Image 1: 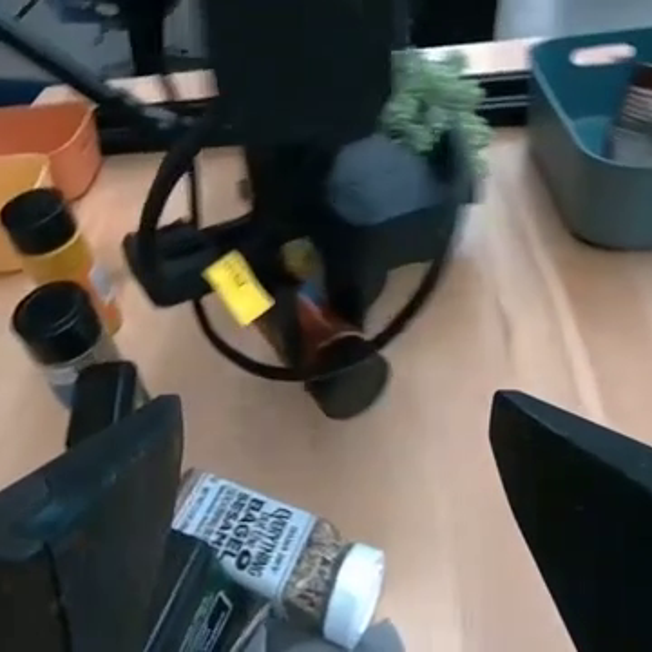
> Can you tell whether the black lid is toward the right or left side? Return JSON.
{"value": "left"}
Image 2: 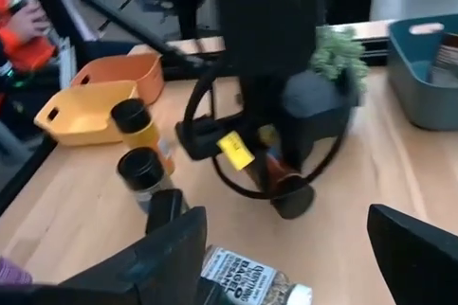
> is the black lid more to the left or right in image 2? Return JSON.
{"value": "left"}
